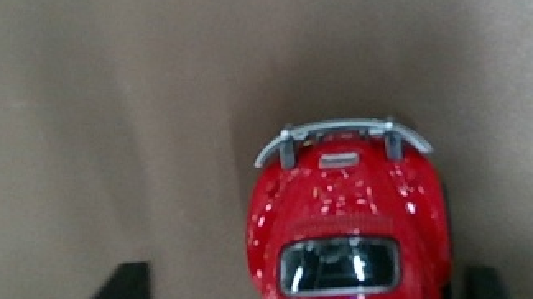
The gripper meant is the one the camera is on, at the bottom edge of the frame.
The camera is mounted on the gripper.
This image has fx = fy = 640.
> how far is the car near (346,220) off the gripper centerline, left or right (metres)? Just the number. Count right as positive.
+0.009
